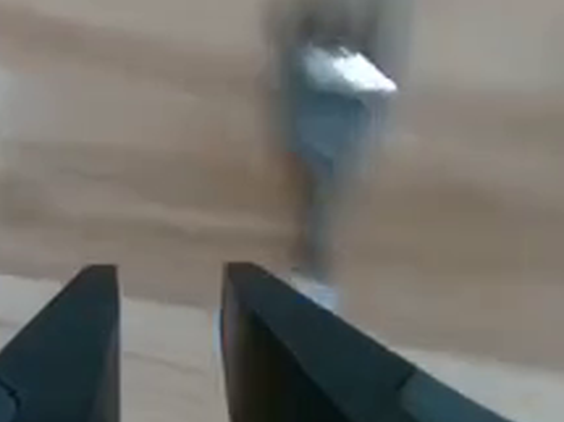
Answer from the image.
How far into the scene is pixel (463,250), counting from the camera? Answer in cm. Round it.
19 centimetres

Checking: how far is pixel (240,386) from my camera right now? Answer in cm. Round it.
10 centimetres

Pixel (489,82): more than 40 centimetres from the lens or not? Reply YES or NO.
NO

What is the depth value of pixel (268,226)? Answer in cm. Round it.
18 centimetres

What is the distance between the camera and pixel (549,297)? Answer in cm. Round it.
19 centimetres

